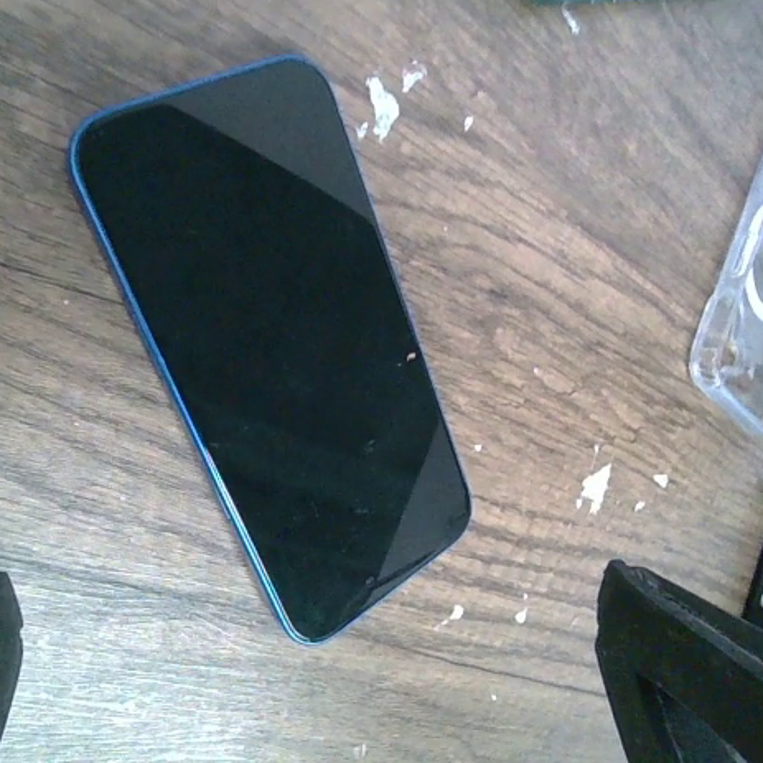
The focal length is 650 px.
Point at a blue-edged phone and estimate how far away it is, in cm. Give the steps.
Location: (264, 335)
Edges: (179, 85), (402, 581)
Apparent size = sqrt((402 - 179)^2 + (581 - 85)^2) = 544 px
Real size ≈ 14.6 cm
Distance from the camera = focal length * real size / apparent size = 650 * 14.6 / 544 = 17.4 cm
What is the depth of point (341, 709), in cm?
19.9
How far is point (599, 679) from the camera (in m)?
0.26
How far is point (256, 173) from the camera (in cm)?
15.8
